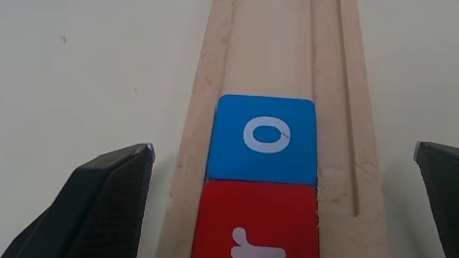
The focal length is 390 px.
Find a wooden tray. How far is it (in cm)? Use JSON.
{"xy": [284, 35], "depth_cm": 15.1}
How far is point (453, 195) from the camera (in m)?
0.083
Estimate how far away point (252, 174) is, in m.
0.103
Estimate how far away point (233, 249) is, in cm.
9.1
